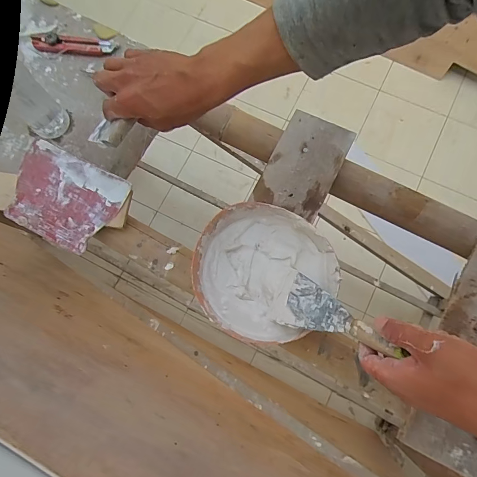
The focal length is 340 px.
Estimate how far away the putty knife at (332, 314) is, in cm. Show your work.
Opposite edges: (295, 275), (408, 356)
Actual size across the view ≈ 15.4 cm
Size in pixels = √((408 - 295)² + (356 - 275)²) = 139 px
Depth = focal length × actual size / size in pixels = 340 × 15.4 / 139 = 37.7 cm
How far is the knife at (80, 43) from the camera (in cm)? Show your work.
Opposite edges: (31, 40), (119, 48)
Actual size across the view ≈ 14.7 cm
Size in pixels = √((119 - 31)² + (48 - 40)²) = 88 px
Depth = focal length × actual size / size in pixels = 340 × 14.7 / 88 = 56.8 cm
